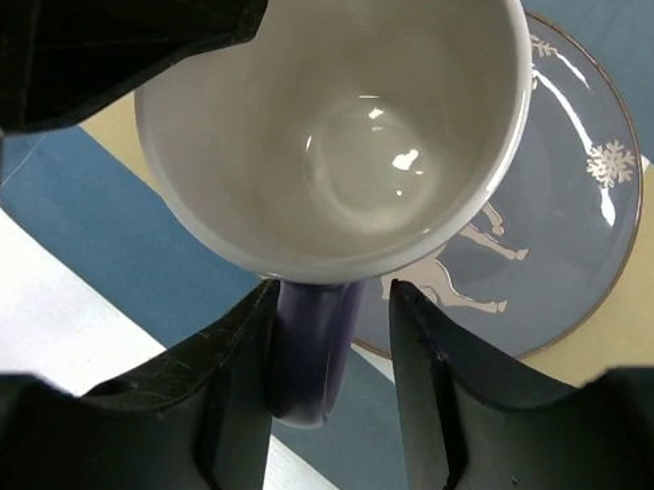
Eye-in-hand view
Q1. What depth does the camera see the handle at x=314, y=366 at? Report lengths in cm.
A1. Roughly 12.1 cm.

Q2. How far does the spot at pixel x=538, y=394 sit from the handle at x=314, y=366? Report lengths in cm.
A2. Roughly 6.1 cm.

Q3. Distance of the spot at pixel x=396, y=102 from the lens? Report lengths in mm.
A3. Roughly 169 mm.

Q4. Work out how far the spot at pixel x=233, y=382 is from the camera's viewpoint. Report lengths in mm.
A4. Roughly 87 mm.

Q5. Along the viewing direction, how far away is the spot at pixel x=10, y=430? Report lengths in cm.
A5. Roughly 3.6 cm.

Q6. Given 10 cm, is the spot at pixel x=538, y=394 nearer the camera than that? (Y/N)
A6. Y.

